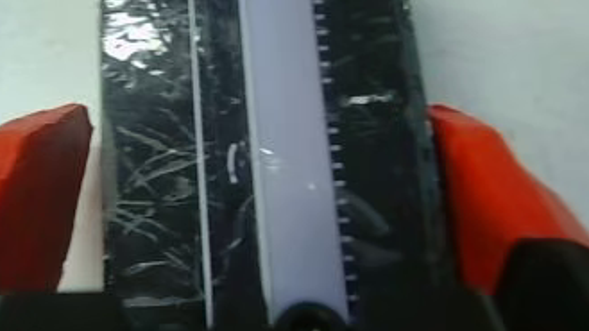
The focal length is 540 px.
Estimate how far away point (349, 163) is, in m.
0.10
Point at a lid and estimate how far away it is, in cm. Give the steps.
Pixel: (258, 115)
Edge pixels: (105, 116), (422, 80)
Apparent size = √((422 − 105)² + (116 − 80)²) = 319 px
Real size ≈ 6.0 cm
Depth = focal length × real size ÷ apparent size = 540 × 6.0 ÷ 319 = 10.2 cm
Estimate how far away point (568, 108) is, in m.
0.14
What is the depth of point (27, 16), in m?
0.16
